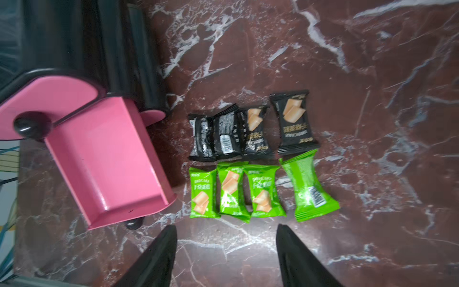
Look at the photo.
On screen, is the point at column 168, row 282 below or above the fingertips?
Below
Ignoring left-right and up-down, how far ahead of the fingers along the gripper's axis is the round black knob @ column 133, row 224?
4.6 inches
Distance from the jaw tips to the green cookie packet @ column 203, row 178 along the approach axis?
5.8 inches
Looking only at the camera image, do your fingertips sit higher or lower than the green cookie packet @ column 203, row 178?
Lower
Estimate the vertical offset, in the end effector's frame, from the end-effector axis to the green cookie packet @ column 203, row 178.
Down by 3.2 inches
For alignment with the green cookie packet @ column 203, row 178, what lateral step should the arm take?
Left by 1.5 inches
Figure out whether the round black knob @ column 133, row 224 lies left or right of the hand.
Left
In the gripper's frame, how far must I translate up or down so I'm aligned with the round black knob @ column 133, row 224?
Down by 5.7 inches
